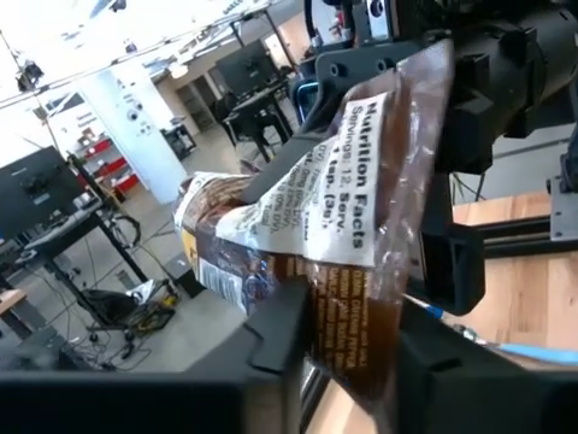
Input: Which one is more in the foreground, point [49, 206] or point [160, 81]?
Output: point [49, 206]
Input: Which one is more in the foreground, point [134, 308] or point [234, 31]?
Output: point [134, 308]
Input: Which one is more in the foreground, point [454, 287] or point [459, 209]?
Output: point [454, 287]
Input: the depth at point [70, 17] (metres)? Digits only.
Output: 4.63
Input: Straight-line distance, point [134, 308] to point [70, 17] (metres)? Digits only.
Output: 3.60
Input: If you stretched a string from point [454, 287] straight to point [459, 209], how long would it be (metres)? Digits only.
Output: 0.64
